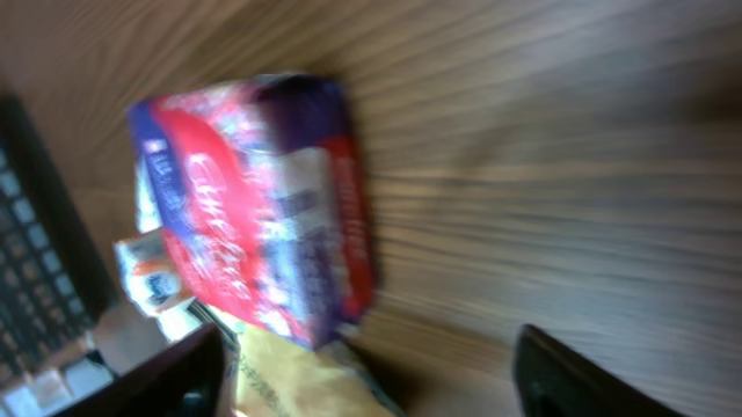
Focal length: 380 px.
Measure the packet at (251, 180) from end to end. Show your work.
True size ≈ 11.9 cm
Edge pixels: (231, 82), (284, 336)
Apparent size = √((284 − 231)² + (336 − 82)²) = 259 px
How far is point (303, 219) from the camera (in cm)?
15.9
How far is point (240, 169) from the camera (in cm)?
15.4
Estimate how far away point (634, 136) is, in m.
0.120
